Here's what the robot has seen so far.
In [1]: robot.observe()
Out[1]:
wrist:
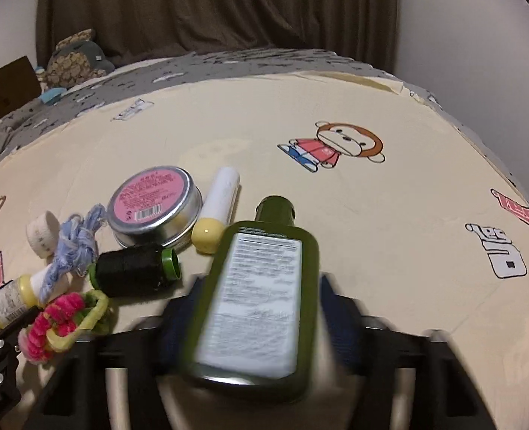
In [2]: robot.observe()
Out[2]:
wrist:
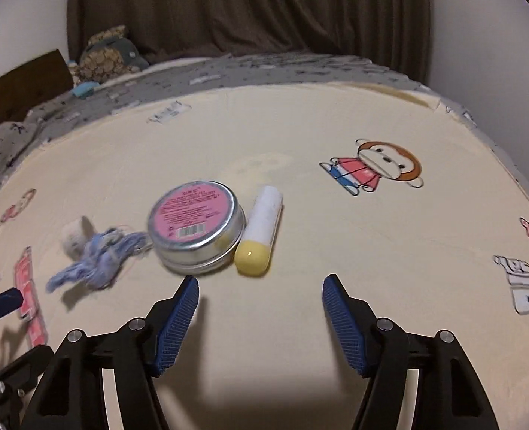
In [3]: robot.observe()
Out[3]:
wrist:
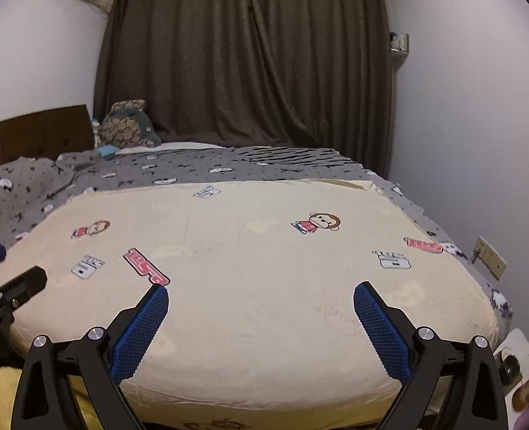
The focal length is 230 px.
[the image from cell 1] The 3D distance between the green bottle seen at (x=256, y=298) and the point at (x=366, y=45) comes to 1.70 m.
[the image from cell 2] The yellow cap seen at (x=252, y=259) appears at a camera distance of 0.13 m.
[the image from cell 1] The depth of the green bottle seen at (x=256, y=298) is 0.08 m.
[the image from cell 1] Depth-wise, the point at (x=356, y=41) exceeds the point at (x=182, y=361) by 1.04 m.
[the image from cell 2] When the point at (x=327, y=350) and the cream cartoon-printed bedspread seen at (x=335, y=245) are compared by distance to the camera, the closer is the point at (x=327, y=350).
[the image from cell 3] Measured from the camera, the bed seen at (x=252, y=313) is 0.29 m away.
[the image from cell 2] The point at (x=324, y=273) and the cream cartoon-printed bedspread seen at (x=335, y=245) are 0.02 m apart.
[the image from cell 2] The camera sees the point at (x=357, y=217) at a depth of 0.17 m.
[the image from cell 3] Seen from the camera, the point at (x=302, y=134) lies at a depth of 1.61 m.
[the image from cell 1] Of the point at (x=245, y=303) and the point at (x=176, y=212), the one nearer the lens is the point at (x=245, y=303).
